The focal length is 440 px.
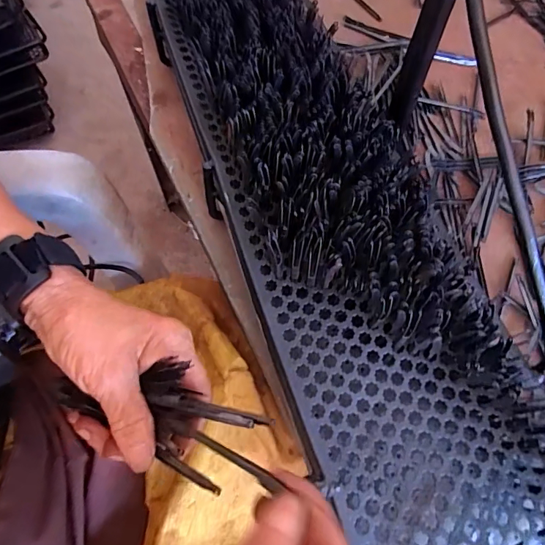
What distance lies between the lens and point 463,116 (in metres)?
0.457

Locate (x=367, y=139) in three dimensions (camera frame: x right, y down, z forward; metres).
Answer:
(0.068, -0.095, 0.300)

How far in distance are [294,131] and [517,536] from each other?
26.8 cm

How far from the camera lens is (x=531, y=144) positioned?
448mm

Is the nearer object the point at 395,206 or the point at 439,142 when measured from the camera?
the point at 395,206

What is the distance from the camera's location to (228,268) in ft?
1.284

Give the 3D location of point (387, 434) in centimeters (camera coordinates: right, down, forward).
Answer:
(6.8, 9.1, 26.4)

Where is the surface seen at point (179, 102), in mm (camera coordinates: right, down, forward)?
(-96, -182, 457)

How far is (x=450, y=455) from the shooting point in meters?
0.259

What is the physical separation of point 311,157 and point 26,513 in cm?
28.3

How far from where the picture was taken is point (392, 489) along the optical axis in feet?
0.827

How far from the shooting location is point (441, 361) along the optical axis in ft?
0.920

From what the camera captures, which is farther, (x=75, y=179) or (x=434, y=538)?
(x=75, y=179)

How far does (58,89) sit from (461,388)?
3.925 ft

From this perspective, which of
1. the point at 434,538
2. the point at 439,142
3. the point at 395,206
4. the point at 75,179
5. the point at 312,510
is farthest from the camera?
the point at 439,142

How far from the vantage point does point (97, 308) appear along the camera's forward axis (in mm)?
263

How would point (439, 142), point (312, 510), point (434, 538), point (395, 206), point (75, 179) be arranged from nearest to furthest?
point (312, 510) < point (434, 538) < point (395, 206) < point (75, 179) < point (439, 142)

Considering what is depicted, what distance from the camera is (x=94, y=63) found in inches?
47.57

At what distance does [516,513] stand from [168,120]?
0.421 metres

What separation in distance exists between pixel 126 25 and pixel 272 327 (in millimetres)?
437

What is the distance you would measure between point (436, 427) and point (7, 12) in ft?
2.978

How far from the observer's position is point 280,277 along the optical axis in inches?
11.84

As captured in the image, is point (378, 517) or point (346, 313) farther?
point (346, 313)
